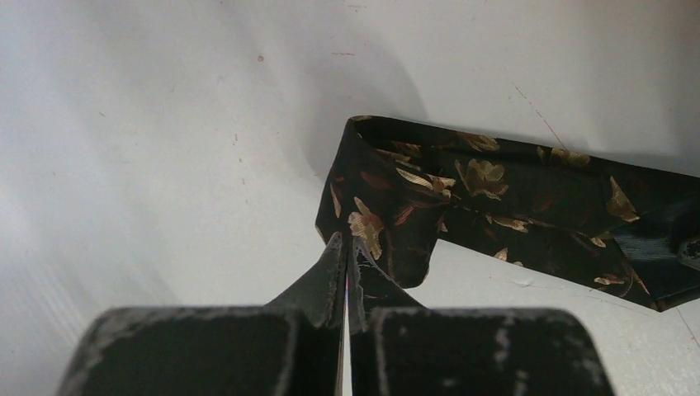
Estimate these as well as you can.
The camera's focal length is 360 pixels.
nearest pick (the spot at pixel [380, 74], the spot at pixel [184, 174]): spot at pixel [380, 74]
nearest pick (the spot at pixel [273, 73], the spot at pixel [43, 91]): spot at pixel [273, 73]
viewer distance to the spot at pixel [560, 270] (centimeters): 20.8
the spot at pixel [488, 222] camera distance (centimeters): 21.3
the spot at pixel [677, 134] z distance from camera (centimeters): 18.8
